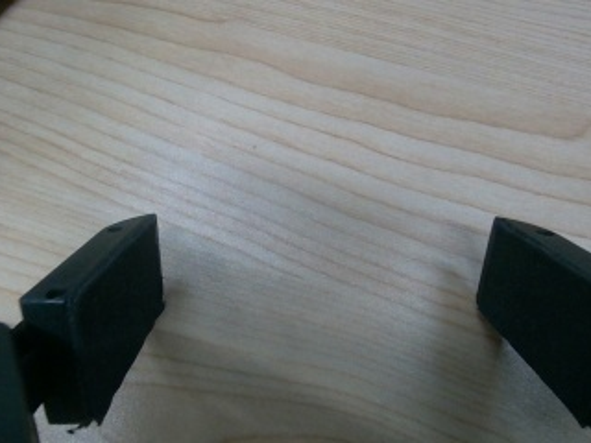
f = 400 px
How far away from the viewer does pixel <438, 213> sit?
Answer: Pixel <438, 213> sits about 114 mm away.
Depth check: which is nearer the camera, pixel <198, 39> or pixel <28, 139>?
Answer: The nearer one is pixel <28, 139>.
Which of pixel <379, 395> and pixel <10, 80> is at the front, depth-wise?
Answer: Pretty sure it's pixel <379, 395>.
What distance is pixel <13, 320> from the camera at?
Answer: Looks like 97 mm.
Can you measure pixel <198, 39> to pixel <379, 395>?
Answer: That's roughly 131 mm.
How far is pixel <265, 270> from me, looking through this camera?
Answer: Its depth is about 105 mm.
